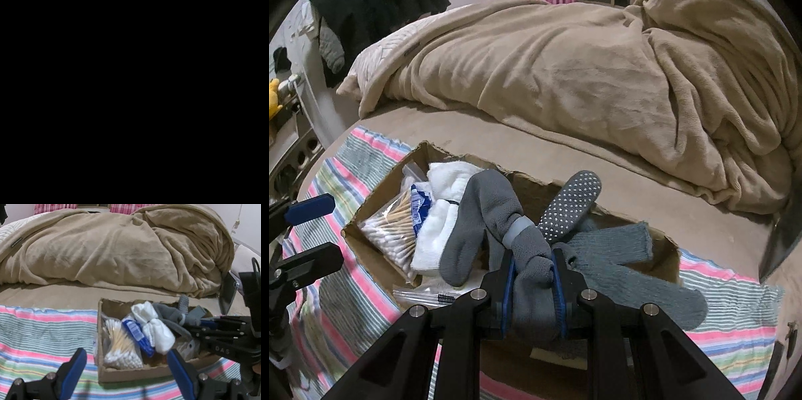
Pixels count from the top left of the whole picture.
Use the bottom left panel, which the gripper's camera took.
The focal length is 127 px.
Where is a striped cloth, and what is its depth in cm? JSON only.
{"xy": [29, 341], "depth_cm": 19.7}
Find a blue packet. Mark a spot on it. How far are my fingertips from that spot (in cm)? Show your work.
Where the fingertips would meet: pixel (125, 351), depth: about 13.1 cm
Blue packet: pixel (137, 335), depth: about 18.5 cm
Forward = object depth - fingertip depth = 18.5 - 13.1 = 5.4 cm
Right of the fingertips: about 1.7 cm
Down from the fingertips: about -1.0 cm
Straight-line distance = sqrt(forward^2 + right^2 + down^2) = sqrt(5.4^2 + 1.7^2 + (-1.0)^2) = 5.7 cm
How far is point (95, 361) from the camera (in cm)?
18.5
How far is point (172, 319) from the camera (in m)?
0.20
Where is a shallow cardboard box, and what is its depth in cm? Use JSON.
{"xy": [126, 373], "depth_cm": 14.1}
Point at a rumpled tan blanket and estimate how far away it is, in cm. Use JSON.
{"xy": [116, 245], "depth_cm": 33.3}
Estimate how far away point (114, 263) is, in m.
0.35
